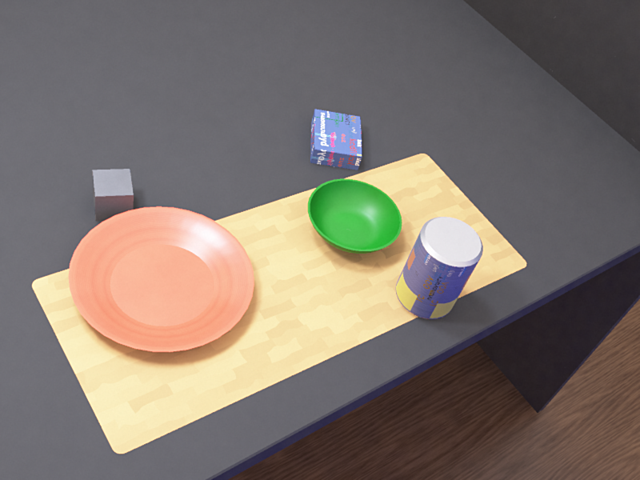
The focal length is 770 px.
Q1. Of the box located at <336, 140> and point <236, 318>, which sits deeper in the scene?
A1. the box located at <336, 140>

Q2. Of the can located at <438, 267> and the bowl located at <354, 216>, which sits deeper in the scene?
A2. the bowl

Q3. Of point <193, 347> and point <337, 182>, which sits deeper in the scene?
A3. point <337, 182>

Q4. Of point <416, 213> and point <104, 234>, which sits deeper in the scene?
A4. point <416, 213>

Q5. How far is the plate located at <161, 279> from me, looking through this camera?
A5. 87.5 cm

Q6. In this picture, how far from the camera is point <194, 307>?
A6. 86.0 cm

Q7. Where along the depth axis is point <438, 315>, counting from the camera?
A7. 91.6 cm

